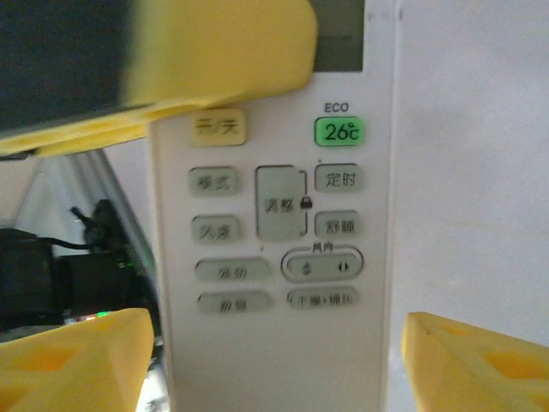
Input: Quick one: depth of the remote control at (274,344)? Measure in m. Return JSON.
Output: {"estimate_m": 0.075}
Input: Quick one: depth of the green button at (339,130)? Measure in m. Return JSON.
Output: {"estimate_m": 0.068}
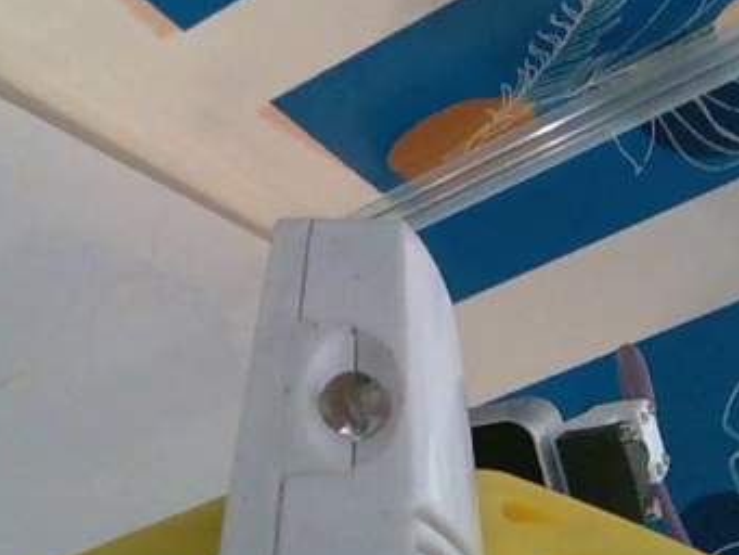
Input: Quick one: depth of the point at (386,92)? Measure in m. Return JSON.
Output: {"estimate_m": 0.773}
Input: Quick one: depth of the point at (497,462)? Measure in m. Return JSON.
Output: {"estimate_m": 0.208}
